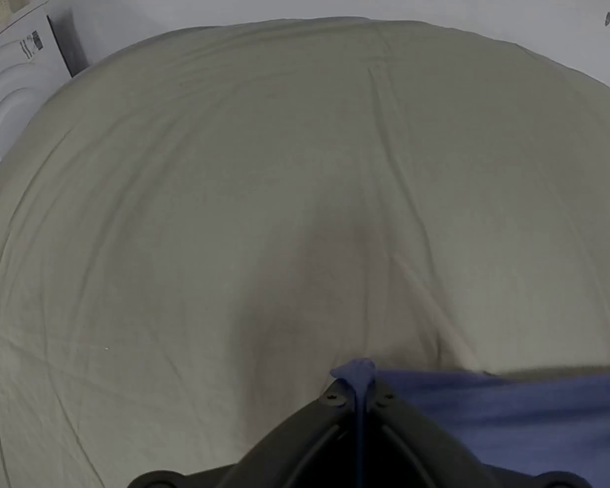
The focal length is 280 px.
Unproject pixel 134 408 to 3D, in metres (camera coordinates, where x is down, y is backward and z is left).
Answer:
(0.082, -0.116, 0.094)

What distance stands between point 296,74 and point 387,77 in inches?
3.84

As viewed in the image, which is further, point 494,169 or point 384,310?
point 494,169

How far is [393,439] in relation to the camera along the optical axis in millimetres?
62

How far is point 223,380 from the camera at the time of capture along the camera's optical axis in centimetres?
11.9

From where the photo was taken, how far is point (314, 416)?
76 millimetres

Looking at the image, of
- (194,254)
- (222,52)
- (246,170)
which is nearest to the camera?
(194,254)

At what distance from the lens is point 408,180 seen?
171mm

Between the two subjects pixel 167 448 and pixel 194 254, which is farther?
pixel 194 254

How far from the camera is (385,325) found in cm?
12.4

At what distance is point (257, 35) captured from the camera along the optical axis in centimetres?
39.5

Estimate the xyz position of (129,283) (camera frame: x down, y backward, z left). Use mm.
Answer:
(23, -155, 110)

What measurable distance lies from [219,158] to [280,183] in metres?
0.060

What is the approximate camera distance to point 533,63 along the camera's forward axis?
329 millimetres

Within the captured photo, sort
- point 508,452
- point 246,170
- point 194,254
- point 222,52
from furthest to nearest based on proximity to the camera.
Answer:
point 222,52 > point 246,170 > point 194,254 > point 508,452

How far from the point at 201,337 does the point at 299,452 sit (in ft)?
0.292

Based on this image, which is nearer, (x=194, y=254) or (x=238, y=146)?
(x=194, y=254)

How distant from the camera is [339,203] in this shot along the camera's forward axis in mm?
166

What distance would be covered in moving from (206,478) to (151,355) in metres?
0.096

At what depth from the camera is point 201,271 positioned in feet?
0.500

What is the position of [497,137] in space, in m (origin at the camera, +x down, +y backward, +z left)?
(-0.096, -0.192, -0.161)

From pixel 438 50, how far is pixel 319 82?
22.2 centimetres

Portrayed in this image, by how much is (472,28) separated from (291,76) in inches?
21.71
